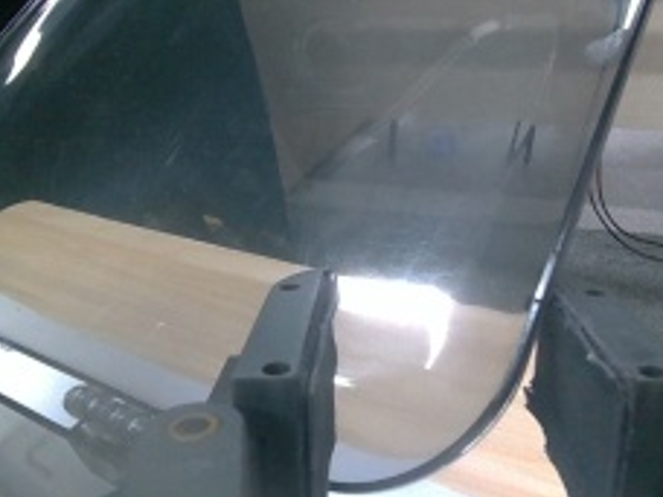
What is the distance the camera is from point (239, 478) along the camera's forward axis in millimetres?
62

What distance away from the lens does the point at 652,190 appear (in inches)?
57.21

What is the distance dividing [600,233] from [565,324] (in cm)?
141.2

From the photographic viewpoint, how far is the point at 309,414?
0.075 meters

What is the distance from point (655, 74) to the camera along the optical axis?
3.685 ft

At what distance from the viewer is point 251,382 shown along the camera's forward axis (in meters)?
0.074

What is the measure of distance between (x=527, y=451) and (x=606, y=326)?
0.145 m

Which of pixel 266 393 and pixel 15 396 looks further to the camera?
pixel 15 396

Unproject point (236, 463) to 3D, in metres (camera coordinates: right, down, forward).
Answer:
(-0.009, 0.022, 0.064)

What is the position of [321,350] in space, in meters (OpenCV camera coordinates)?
(-0.001, 0.014, 0.085)

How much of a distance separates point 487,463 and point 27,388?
0.489 feet

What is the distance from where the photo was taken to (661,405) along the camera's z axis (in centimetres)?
6.8

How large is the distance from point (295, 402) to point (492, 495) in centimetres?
14.9

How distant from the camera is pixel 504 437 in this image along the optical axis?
21.9cm

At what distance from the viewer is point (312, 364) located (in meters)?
0.080
